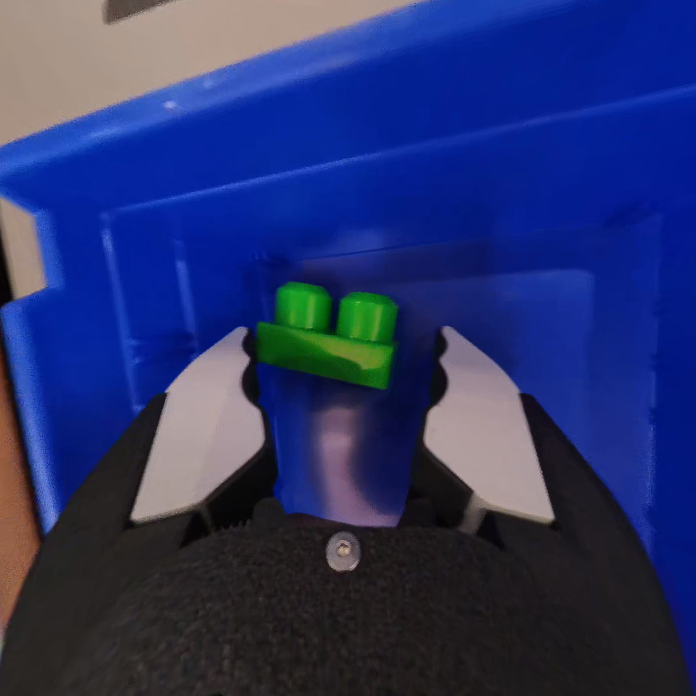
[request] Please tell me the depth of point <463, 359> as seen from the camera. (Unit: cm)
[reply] 10.1cm
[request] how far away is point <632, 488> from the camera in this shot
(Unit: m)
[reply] 0.132m
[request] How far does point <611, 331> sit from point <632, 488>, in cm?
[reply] 7.2cm
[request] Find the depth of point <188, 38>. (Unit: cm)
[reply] 15.9cm
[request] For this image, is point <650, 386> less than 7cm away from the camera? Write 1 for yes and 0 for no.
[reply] 0
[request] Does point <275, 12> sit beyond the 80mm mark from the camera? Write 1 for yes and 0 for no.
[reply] 1
